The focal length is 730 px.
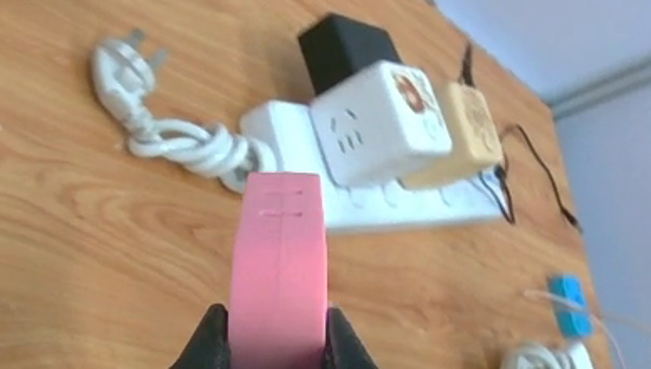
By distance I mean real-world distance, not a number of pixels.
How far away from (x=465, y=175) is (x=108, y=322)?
28.4 cm

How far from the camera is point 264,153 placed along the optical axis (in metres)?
0.392

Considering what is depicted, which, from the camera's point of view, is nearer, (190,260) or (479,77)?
(190,260)

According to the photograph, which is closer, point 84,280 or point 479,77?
point 84,280

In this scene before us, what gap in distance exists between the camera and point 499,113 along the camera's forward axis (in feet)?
2.680

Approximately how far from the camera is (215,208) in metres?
0.395

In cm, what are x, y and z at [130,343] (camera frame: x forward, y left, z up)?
(31.8, 8.8, -7.1)

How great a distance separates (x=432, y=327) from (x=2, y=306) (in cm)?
33.8

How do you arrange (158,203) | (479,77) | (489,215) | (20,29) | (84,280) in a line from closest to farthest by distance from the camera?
1. (84,280)
2. (20,29)
3. (158,203)
4. (489,215)
5. (479,77)

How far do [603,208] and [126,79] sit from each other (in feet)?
2.479

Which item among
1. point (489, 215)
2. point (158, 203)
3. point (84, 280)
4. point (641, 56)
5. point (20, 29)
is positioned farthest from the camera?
point (641, 56)

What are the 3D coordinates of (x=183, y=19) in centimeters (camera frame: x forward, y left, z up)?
(43.2, 8.5, 9.7)

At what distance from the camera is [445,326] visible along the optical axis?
0.555 metres

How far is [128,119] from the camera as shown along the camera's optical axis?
349 millimetres

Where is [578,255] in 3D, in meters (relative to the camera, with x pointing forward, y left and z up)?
(0.866, -0.295, -0.085)

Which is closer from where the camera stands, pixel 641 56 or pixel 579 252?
pixel 579 252

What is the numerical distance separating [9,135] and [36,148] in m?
0.013

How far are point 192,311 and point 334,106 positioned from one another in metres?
0.151

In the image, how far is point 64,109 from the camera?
0.336 meters

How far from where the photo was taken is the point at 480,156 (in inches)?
18.95

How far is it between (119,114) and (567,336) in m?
0.556

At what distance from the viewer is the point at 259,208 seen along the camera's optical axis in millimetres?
139

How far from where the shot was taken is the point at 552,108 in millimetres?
1012
